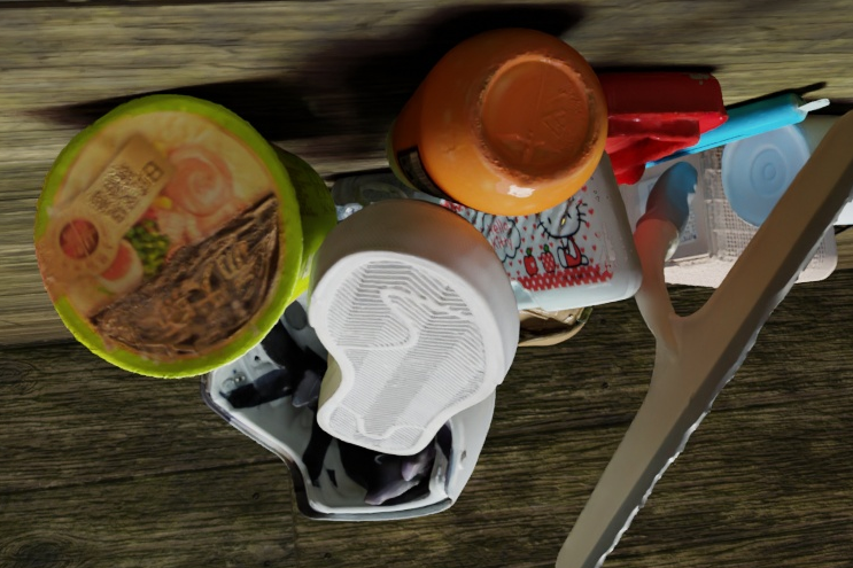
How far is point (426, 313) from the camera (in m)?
0.442
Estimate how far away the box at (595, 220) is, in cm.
53.1
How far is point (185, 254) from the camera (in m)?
0.416
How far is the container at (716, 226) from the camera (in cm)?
67.0
